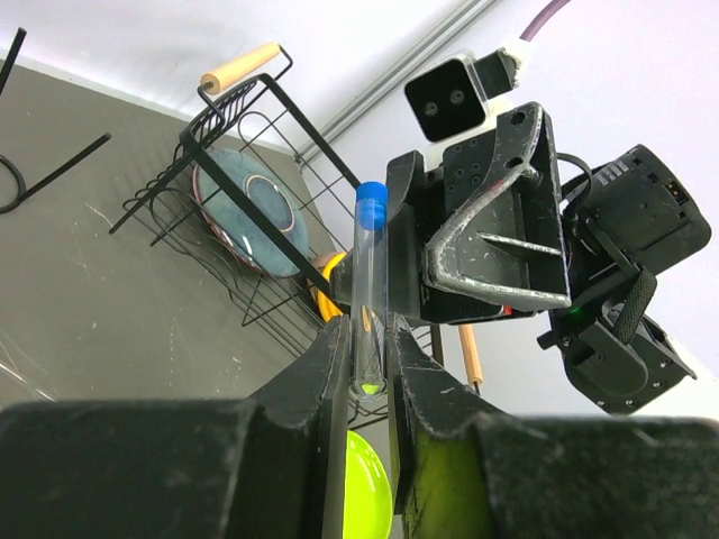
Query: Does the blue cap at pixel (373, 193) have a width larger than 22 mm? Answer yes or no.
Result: No.
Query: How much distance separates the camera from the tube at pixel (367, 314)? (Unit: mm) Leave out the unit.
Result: 142
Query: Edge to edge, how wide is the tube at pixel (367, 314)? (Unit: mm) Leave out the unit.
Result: 12
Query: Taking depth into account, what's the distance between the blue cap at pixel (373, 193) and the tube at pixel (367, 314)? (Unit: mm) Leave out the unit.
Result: 52
